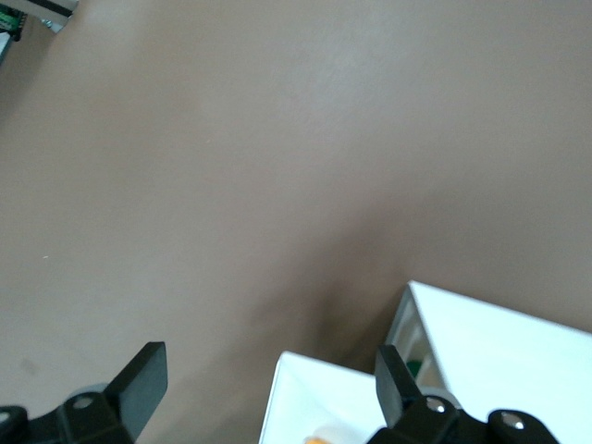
Looking through the camera, point x=342, y=56 is about 434 millimeters away.
Measured from the camera, point x=371, y=224 is 484 millimeters away.
The camera sees point x=541, y=54 at a depth of 408 millimeters.
Point x=363, y=296 appears at a camera distance of 512 millimeters.
From the lens, point x=67, y=152 is about 507 millimeters away.
The z-distance from the camera to point x=530, y=160 is 439 millimeters.
